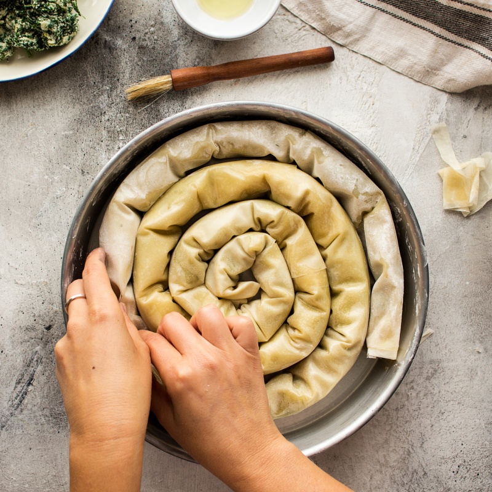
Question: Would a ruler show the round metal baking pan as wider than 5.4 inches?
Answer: yes

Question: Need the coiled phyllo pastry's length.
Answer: 10.6 inches

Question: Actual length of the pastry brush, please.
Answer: 7.4 inches

